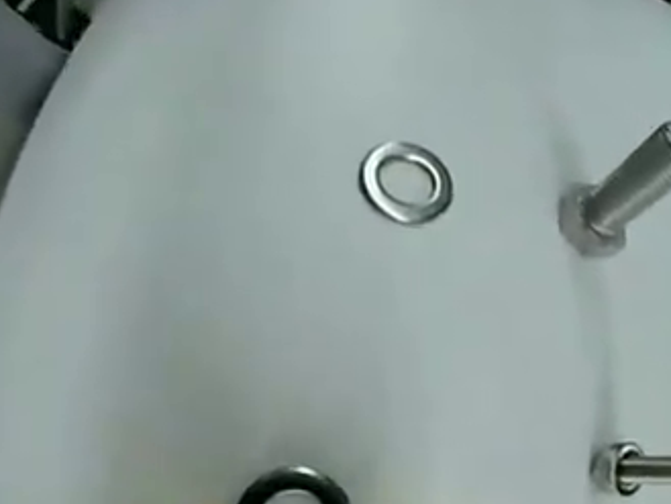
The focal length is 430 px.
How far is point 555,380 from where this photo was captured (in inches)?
5.28

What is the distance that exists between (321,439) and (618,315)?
0.422 feet

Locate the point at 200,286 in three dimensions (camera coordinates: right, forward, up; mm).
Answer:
(-43, 135, -11)

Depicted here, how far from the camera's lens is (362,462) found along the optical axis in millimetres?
117

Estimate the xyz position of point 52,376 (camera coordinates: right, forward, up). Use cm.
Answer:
(-9.3, 11.6, -3.8)

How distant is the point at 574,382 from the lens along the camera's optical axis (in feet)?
0.441

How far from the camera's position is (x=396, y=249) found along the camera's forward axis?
0.483ft

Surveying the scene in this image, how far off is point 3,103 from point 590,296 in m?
0.271

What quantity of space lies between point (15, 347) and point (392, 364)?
0.130 metres

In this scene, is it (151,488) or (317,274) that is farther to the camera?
(317,274)

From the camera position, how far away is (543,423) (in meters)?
0.127

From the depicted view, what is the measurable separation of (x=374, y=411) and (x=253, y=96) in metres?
0.130

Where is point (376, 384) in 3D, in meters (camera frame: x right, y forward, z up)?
(0.013, 0.127, -0.040)

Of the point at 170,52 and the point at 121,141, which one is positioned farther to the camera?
the point at 170,52

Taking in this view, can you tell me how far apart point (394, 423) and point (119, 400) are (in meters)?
0.086

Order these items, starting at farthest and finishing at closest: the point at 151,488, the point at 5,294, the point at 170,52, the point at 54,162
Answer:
the point at 170,52 → the point at 54,162 → the point at 5,294 → the point at 151,488

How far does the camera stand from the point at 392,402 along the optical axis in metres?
0.125

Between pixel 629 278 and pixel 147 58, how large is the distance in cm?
23.6

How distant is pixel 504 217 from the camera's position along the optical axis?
159 mm

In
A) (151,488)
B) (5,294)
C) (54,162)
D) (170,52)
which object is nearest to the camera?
(151,488)

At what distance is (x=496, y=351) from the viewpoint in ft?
0.446

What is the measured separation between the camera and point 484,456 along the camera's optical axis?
12.1 centimetres

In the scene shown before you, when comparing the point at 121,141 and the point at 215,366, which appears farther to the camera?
the point at 121,141
